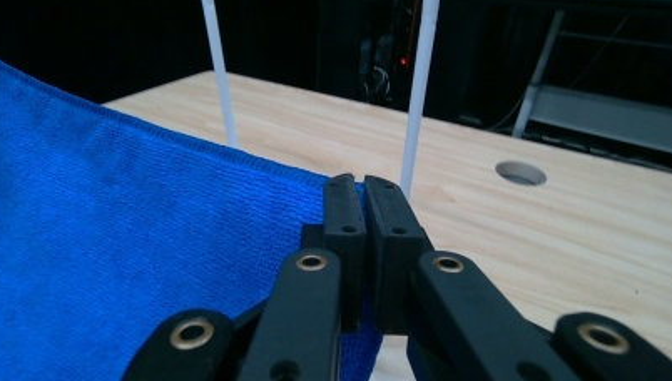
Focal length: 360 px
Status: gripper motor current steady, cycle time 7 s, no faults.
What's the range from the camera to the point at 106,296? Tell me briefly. About 16.2 centimetres.
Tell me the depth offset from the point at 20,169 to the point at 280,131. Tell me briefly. It's 27.1 centimetres deeper.
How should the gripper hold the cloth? Pinch it firmly by an edge or corner and lift it slowly so it doesn't slip.
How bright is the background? Mostly very dark
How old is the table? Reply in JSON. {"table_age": null, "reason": "can't tell from the photo"}
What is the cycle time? 7 s
